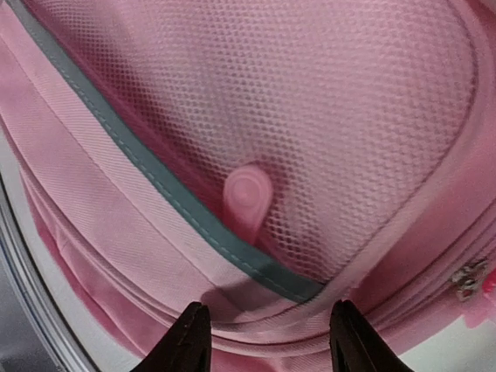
Q: If the fingertips moved straight toward the bag at (x=266, y=138) and could travel 38mm, would they fall short of it?
a. No
b. Yes
A: b
Q: So if the grey reflective strip at (x=290, y=285) were to go to where the bag at (x=266, y=138) is, what's that move in the camera's left/right, up/down and forward/back?
a. left: 7mm, up: 45mm, forward: 2mm
b. left: 7mm, down: 45mm, forward: 2mm
A: a
